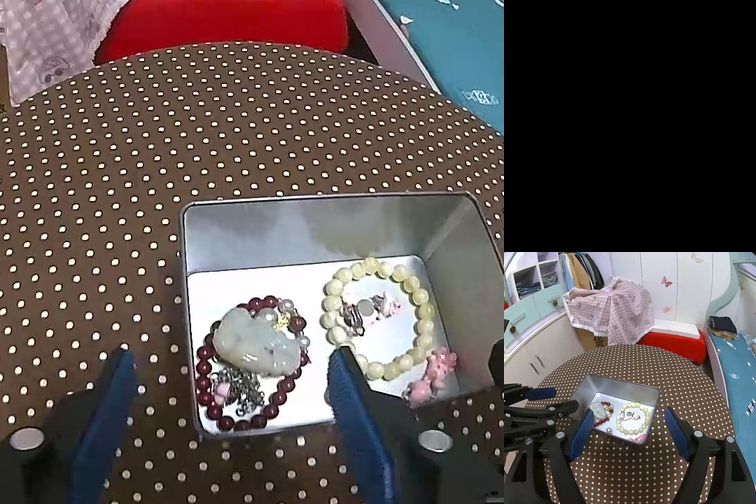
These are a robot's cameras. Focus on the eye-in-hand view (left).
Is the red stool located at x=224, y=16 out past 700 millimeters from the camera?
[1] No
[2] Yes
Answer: 2
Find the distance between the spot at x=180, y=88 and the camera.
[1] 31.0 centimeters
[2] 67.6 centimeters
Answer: 1
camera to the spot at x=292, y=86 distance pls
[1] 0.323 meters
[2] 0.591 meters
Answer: 1
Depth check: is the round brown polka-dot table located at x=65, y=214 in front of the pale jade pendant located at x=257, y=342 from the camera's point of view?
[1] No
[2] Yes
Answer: 1
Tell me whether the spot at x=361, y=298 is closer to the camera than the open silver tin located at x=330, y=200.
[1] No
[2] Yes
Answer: 1
